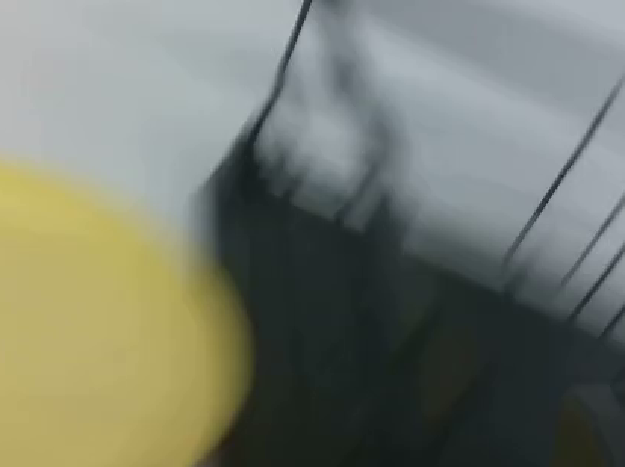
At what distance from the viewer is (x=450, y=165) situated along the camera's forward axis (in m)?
0.639

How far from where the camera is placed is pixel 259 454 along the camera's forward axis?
36.4cm

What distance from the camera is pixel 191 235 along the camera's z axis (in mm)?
477

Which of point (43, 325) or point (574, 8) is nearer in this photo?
point (43, 325)

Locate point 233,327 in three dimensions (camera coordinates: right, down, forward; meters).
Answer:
(-0.037, 0.044, 0.423)

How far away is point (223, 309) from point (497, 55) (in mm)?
278

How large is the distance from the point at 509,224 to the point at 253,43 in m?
0.226

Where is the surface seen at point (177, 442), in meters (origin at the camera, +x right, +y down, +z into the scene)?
(-0.053, 0.083, 0.360)

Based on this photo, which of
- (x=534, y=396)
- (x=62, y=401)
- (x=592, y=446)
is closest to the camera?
(x=592, y=446)

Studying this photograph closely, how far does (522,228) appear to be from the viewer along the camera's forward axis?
662 millimetres

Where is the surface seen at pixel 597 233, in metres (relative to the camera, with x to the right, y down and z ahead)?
(0.203, 0.000, 0.665)

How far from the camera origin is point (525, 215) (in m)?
0.659

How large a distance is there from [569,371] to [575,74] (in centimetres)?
20.0

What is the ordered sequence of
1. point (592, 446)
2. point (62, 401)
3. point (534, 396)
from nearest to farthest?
point (592, 446)
point (62, 401)
point (534, 396)

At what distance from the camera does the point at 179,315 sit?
0.418 meters

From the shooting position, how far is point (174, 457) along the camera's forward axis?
353 mm

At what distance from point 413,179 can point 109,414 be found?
341mm

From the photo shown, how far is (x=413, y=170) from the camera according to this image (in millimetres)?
640

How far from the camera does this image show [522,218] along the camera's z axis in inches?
26.00

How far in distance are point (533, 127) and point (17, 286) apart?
0.374m

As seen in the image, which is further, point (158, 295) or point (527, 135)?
point (527, 135)

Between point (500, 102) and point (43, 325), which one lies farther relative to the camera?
point (500, 102)

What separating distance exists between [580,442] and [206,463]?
0.870ft
